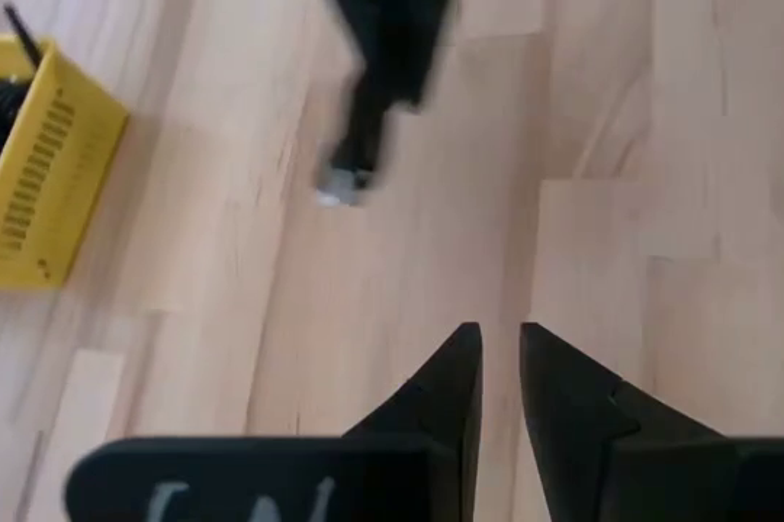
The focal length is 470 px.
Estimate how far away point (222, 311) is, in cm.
25.5
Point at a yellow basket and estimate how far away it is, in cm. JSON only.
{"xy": [57, 154], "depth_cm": 27.4}
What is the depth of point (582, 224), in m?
0.208
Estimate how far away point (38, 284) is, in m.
0.281
